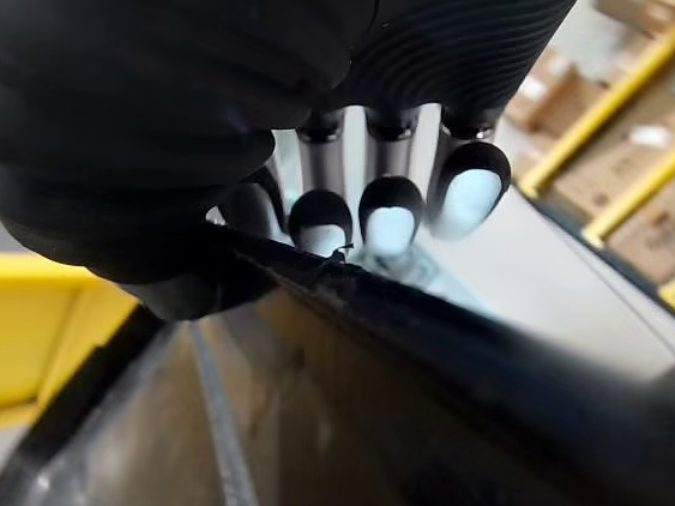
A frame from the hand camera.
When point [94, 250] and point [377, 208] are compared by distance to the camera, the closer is point [94, 250].
